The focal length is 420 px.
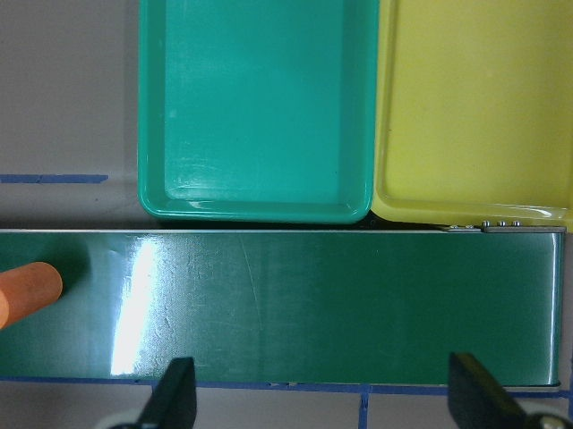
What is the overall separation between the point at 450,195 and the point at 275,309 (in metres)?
0.23

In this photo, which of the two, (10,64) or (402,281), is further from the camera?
(10,64)

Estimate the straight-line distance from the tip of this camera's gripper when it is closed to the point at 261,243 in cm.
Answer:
24.8

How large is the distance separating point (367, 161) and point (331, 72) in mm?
106

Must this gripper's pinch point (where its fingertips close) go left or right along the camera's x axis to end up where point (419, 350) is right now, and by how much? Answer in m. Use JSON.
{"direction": "right", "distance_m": 0.114}

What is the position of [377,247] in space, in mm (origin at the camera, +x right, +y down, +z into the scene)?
(85, 31, 398)

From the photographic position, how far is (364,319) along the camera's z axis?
1.320 feet

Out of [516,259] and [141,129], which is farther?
[141,129]

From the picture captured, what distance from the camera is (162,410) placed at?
111 mm

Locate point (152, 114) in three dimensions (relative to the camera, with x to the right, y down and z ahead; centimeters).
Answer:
(-14.8, -10.9, 45.3)

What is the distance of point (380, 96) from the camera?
1.420ft

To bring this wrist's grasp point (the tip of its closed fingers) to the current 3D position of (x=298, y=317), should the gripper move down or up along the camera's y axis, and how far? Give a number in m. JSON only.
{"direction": "down", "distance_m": 0.043}

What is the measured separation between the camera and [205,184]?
1.534 feet

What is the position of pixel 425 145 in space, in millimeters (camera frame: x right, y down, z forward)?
(150, -76, 456)

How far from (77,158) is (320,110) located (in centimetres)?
28.2

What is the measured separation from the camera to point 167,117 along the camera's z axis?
1.521ft

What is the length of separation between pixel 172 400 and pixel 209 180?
0.36 metres

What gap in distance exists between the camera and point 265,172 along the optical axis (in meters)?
0.46

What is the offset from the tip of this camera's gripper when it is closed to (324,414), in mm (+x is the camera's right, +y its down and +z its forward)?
(30, 172, 317)

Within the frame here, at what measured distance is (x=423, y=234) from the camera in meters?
0.40

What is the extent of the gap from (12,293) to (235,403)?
0.865 ft

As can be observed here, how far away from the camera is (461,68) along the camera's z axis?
0.45 metres

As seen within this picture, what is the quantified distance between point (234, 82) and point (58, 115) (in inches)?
8.08

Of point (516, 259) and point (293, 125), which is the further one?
point (293, 125)

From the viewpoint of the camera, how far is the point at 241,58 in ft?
1.50
